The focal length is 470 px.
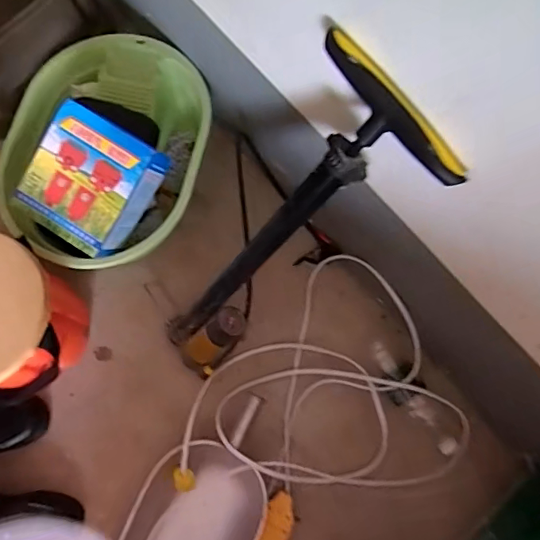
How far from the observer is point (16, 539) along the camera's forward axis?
387mm

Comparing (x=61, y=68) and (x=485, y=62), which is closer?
(x=485, y=62)

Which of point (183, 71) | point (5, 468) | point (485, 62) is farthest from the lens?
point (183, 71)

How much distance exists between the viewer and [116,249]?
2.746ft

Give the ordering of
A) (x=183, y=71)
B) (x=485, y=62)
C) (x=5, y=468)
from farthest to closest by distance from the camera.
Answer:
(x=183, y=71) > (x=5, y=468) > (x=485, y=62)

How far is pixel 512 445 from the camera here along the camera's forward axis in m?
0.841

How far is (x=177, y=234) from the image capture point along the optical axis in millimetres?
956

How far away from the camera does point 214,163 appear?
3.100ft

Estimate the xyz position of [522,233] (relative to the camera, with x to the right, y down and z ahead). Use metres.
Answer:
(0.287, -0.042, 0.540)

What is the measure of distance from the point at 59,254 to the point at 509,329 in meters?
0.704

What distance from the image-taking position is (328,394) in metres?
0.857

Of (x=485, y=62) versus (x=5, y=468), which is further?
(x=5, y=468)

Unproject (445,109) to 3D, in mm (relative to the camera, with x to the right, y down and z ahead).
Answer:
(296, -271, 799)

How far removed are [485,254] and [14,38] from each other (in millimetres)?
936

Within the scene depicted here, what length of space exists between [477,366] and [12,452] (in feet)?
2.809

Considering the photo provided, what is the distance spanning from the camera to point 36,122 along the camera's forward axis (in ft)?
3.269

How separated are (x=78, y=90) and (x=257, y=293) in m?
0.553

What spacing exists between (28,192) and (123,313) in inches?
10.82

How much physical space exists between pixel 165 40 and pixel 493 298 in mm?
780

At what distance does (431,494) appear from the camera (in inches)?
32.22

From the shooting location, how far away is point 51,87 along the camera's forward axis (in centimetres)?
96.6

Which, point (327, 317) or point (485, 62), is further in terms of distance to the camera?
point (327, 317)

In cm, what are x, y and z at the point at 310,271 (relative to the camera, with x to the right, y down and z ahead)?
(7.9, 0.4, 92.2)
